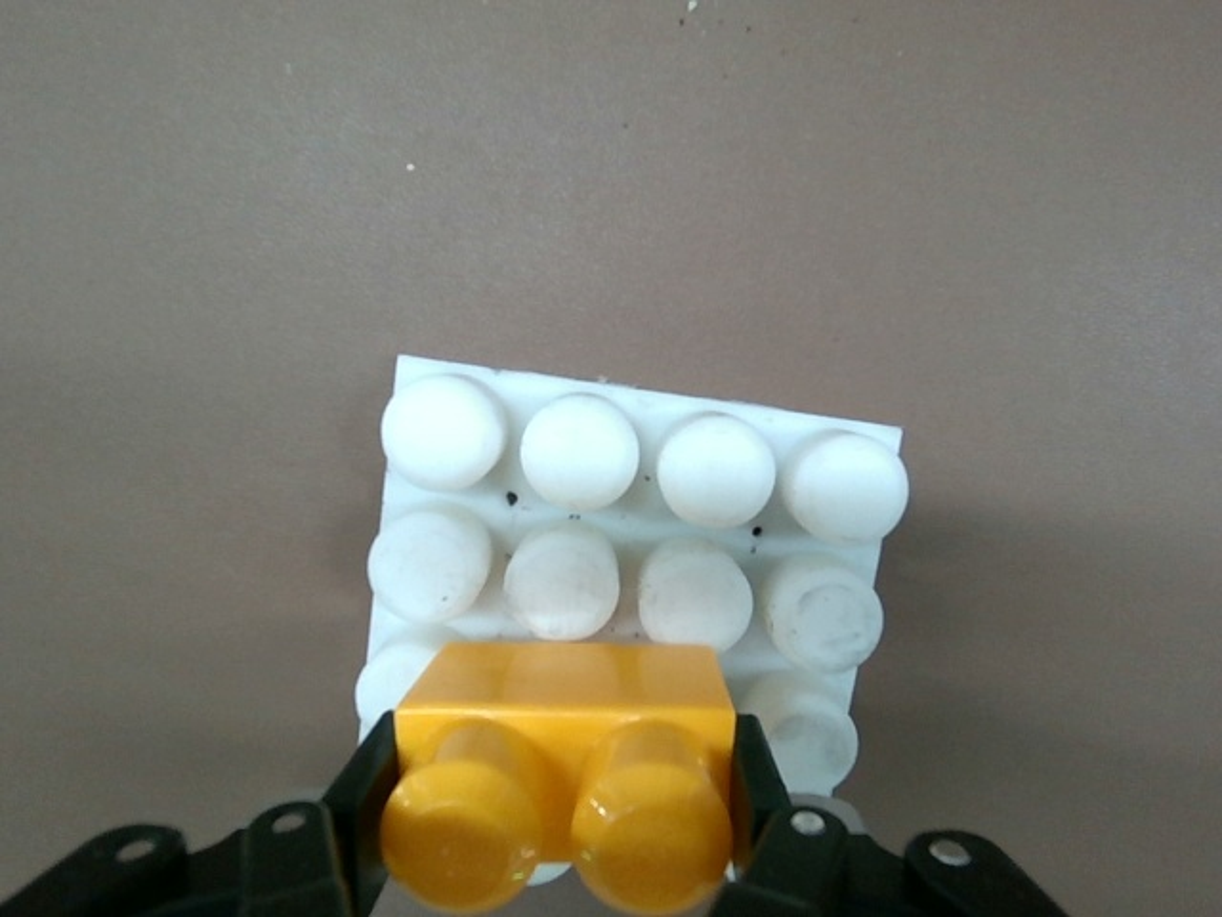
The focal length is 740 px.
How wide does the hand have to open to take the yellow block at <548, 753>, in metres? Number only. 0.057
